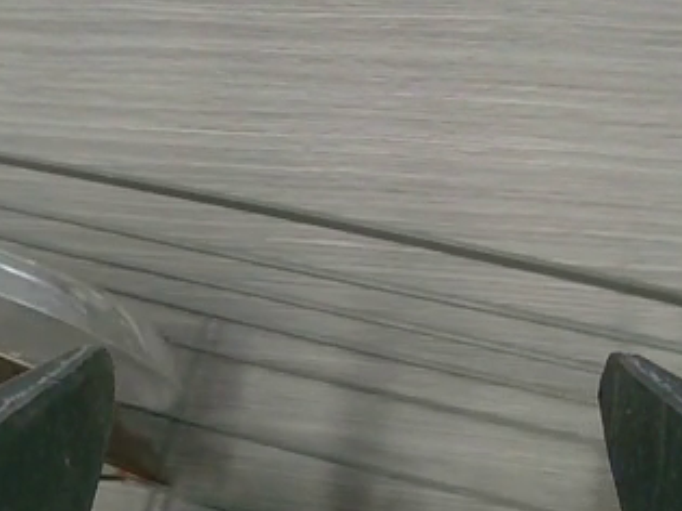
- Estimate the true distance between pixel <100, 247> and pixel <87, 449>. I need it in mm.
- 278mm.
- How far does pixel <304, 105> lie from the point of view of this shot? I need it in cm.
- 40.9cm.
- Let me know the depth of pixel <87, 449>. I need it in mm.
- 138mm.
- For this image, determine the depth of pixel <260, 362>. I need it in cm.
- 37.4cm.
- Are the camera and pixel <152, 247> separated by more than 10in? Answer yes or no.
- Yes.
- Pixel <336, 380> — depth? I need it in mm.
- 366mm.
